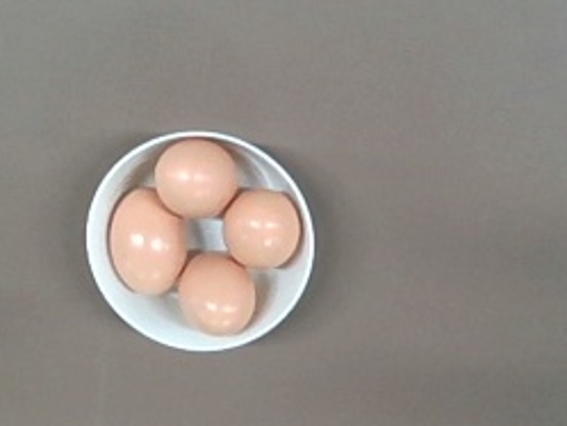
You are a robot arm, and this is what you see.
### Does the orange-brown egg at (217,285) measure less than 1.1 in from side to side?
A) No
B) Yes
A

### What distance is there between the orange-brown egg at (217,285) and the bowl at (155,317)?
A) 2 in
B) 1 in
A

